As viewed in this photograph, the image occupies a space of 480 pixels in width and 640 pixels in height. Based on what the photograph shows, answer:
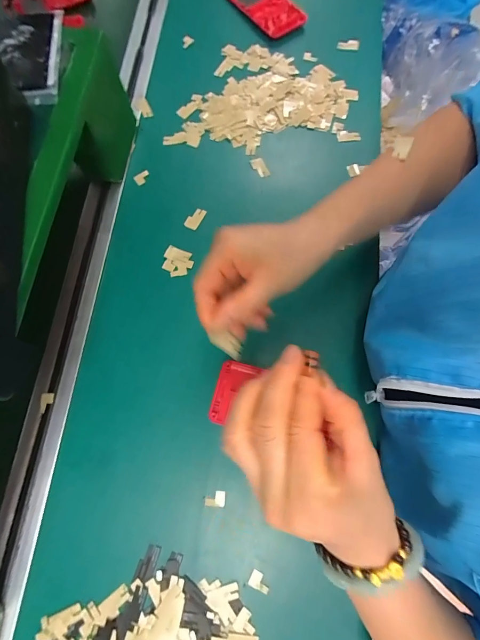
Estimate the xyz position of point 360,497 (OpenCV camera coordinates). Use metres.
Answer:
(0.061, 0.090, 0.168)

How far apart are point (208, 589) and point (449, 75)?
87.4cm

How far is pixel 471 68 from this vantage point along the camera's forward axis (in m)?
0.60

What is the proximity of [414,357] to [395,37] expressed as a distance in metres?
0.80

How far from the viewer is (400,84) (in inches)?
27.79

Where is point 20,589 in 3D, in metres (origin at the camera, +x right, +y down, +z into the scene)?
(-0.194, 0.238, 0.293)

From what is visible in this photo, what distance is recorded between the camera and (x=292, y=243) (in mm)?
236

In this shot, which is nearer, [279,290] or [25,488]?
[279,290]

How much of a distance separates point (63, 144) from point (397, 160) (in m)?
0.28

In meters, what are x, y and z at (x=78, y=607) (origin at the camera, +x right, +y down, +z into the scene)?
(-0.139, 0.248, 0.285)

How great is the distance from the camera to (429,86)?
648mm

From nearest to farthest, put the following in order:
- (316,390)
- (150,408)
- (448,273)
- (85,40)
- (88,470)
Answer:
1. (316,390)
2. (448,273)
3. (85,40)
4. (88,470)
5. (150,408)

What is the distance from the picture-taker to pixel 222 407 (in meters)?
0.32

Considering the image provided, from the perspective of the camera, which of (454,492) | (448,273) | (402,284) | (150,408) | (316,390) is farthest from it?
(150,408)

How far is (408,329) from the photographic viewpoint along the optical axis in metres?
0.25

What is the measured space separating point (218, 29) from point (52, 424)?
0.54m

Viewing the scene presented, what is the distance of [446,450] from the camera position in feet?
0.66

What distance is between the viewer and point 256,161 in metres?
0.40

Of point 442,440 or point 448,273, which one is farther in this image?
point 448,273

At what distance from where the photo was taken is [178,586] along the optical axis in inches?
11.30

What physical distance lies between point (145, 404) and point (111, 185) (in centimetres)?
28.8

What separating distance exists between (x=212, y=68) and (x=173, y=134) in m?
0.12

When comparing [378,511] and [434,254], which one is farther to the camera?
[434,254]
